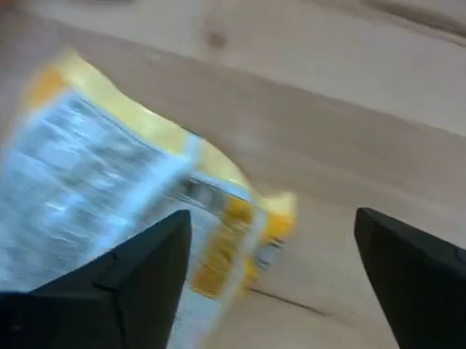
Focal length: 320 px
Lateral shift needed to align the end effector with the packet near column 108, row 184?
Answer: 6.3 centimetres left.
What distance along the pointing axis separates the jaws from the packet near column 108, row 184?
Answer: 1.1 centimetres.
